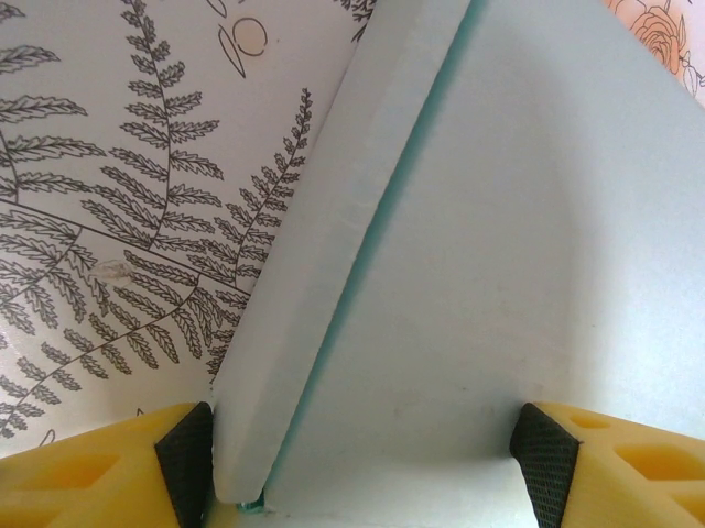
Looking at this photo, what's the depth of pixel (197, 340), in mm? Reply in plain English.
The range from the camera to pixel (197, 340) is 102 mm.

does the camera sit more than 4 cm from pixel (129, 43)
yes

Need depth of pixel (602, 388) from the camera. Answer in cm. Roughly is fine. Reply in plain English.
Pixel (602, 388) appears at a camera distance of 10 cm.

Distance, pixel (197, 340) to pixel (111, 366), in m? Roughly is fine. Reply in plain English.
In the real scene, pixel (197, 340) and pixel (111, 366) are separated by 0.02 m, point to point.

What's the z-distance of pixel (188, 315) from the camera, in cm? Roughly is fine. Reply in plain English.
Pixel (188, 315) lies at roughly 10 cm from the camera.

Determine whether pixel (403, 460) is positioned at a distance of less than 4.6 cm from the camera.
no

